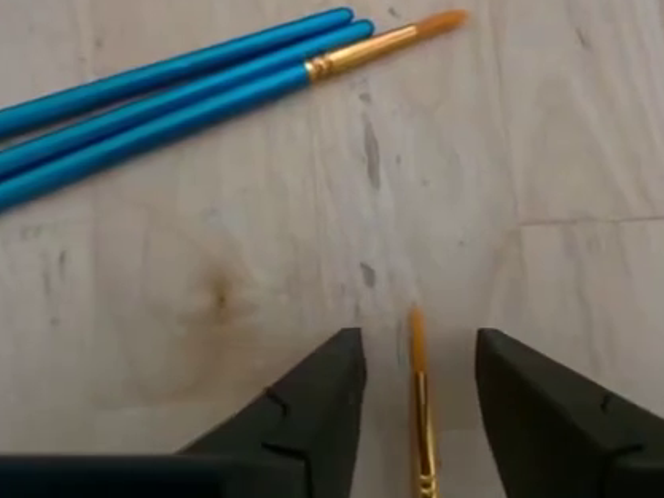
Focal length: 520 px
Input: Looking at this photo, what's the depth of the spot at pixel (451,433)? Round it.
Output: 0.10 metres.
Input: does the spot at pixel (486,290) exceed 0.05 metres in distance from the camera
Write 1 for yes and 0 for no.
Output: 1
Input: Give me the depth of the spot at pixel (362,319). Round it.
Output: 0.11 metres.
Input: Ranking the spot at pixel (230,78) and the spot at pixel (564,390) by distance from the camera, which comes out farther?
Output: The spot at pixel (230,78).
Input: Let me know the depth of the spot at pixel (74,50). Round it.
Output: 0.11 metres.
Input: How far is the spot at pixel (230,78) away from the spot at pixel (74,50)? Round it.
Output: 0.03 metres.
Input: So how far away from us is the spot at pixel (296,64) in this picture? Round it.
Output: 0.12 metres.
